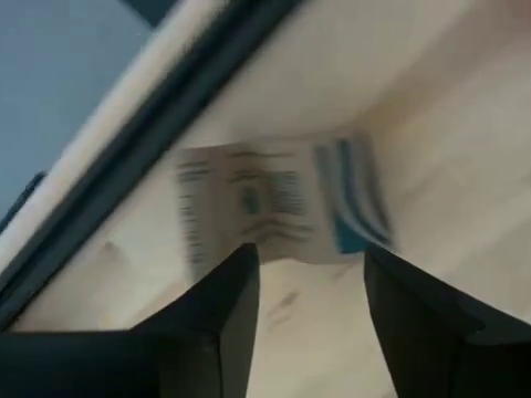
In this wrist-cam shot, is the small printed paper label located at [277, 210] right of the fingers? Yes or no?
No

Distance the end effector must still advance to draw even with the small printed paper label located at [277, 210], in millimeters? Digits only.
57

